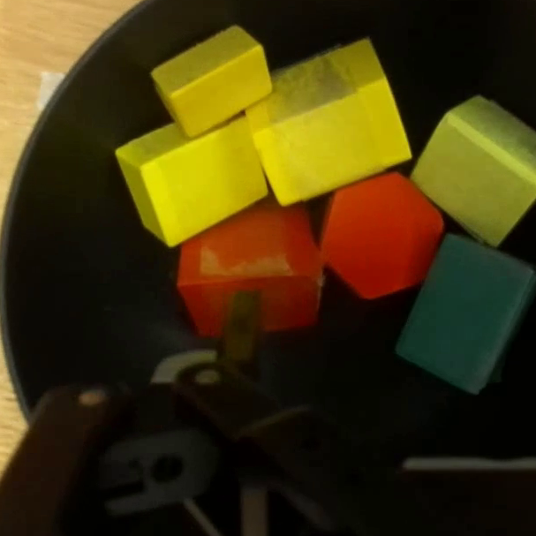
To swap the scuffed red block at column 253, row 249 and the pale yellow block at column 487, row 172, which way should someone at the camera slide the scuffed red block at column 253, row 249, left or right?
right
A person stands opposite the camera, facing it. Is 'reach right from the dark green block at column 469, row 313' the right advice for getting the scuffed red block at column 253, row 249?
yes
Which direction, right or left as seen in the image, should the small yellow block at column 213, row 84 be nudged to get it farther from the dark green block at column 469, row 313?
left
